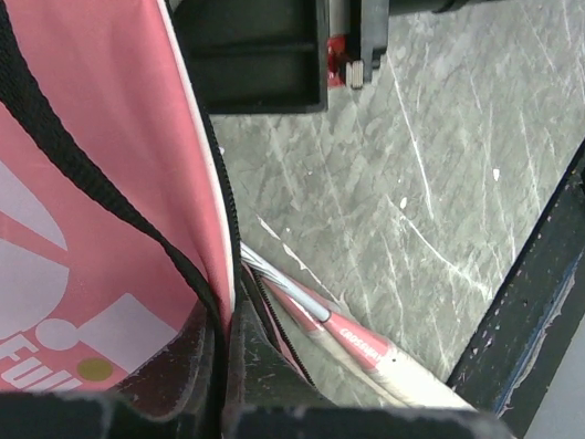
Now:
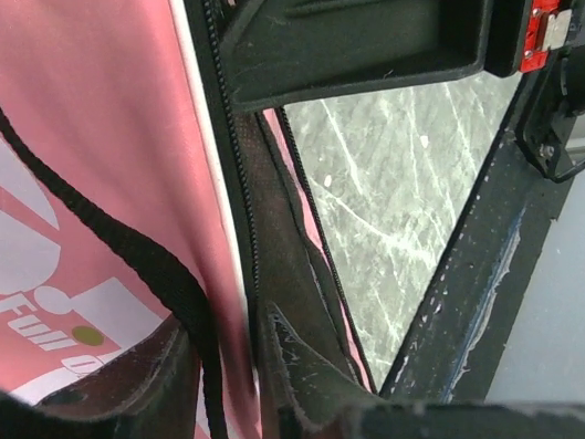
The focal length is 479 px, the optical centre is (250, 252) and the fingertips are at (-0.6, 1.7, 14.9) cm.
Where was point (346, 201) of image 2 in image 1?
[417, 225]
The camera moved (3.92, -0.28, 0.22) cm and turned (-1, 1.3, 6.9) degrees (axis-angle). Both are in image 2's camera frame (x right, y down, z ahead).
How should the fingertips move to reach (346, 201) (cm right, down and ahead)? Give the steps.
Same point in image 1: (417, 225)
Lens distortion: small
With the camera's turn undone = (417, 225) rotated by (1, -1.3, -6.9) degrees = (400, 198)
Shift in x = 400 − 346 = 54 px
Pixels from centre = 400 − 250 = 150 px
Depth = (focal length × move right − pixels from centre × move ahead) / shift = (479 × 3.92 − 150 × 0.22) / 54 = (1877.68 − 33) / 54 = 1844.68 / 54 = 34.2 cm
Right of the camera = (x − centre x) × depth / focal length = (346 − 250) × 34.2 / 479 = 6.9 cm
Down from the camera = (y − centre y) × depth / focal length = (201 − 252) × 34.2 / 479 = -3.6 cm
From the fingertips = (right, down, depth) − fingertips = (6.9, -3.6, 34.2) − (-0.6, 1.7, 14.9) = (7.5, -5.3, 19.3) cm
Between the fingers? no
